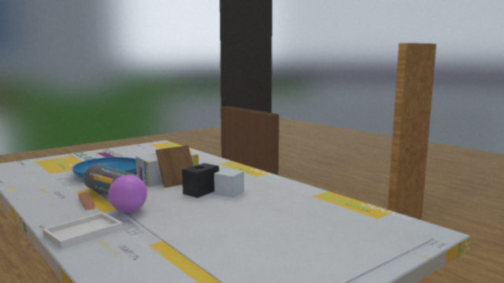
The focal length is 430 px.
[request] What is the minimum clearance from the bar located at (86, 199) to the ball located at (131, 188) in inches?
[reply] 1.7
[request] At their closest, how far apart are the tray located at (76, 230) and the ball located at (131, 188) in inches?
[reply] 0.8
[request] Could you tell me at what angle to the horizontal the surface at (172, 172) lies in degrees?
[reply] 63
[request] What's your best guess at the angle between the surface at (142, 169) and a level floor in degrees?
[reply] 90
